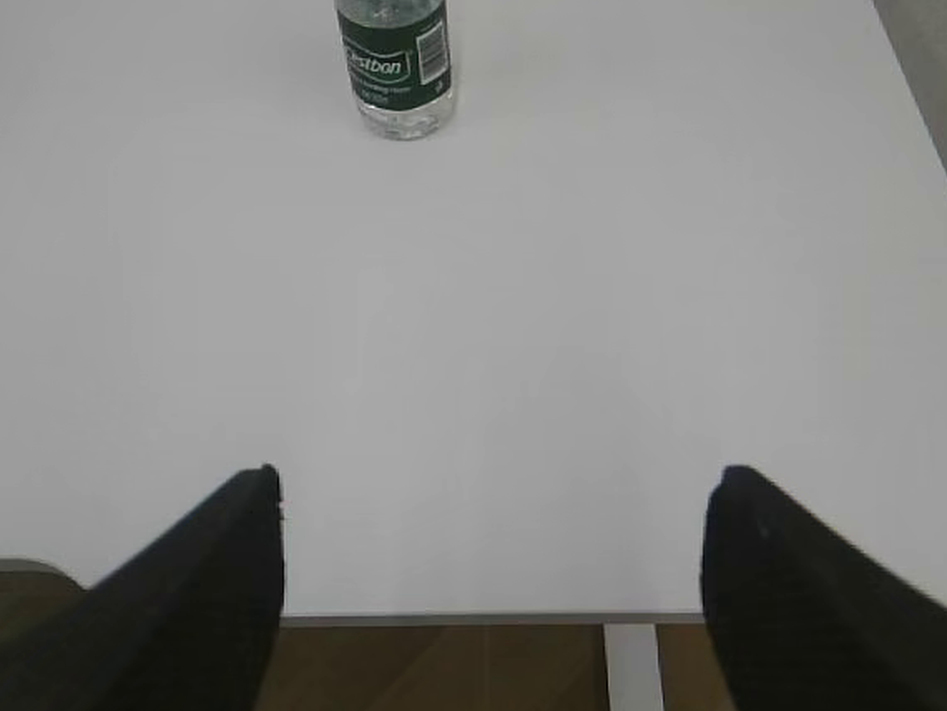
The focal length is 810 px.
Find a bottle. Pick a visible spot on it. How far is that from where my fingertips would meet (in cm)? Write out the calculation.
Where the fingertips would meet: pixel (487, 494), depth ≈ 12.1 cm
Bottle: pixel (394, 47), depth ≈ 41.4 cm
Ahead = object depth − fingertip depth = 41.4 − 12.1 = 29.3 cm
Right of the fingertips ≈ -5.0 cm
Down from the fingertips ≈ -16.5 cm
Straight-line distance = √(ahead² + right² + down²) = √(29.3² + (-5.0)² + (-16.5)²) = 34.0 cm
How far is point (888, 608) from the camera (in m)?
0.079
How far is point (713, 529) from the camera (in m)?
0.113
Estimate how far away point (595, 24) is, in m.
0.526
